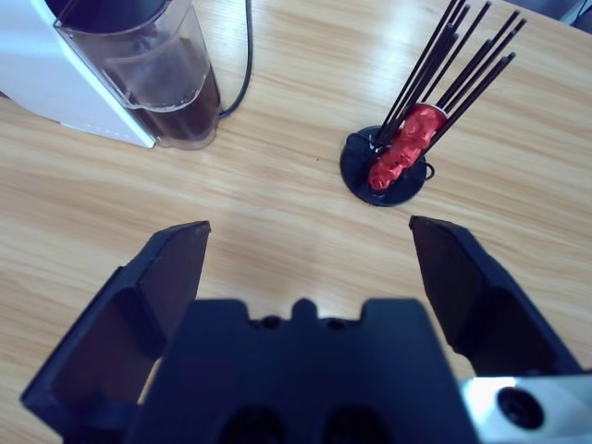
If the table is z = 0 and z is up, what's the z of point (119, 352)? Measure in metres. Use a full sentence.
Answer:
Relative to the table, the height of point (119, 352) is 0.241m.
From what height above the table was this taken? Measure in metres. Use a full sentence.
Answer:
The camera is 0.323m above the table.
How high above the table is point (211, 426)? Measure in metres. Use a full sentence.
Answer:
Point (211, 426) is 0.276m above the table.
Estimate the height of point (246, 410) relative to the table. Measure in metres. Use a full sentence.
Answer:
Relative to the table, the height of point (246, 410) is 0.273m.
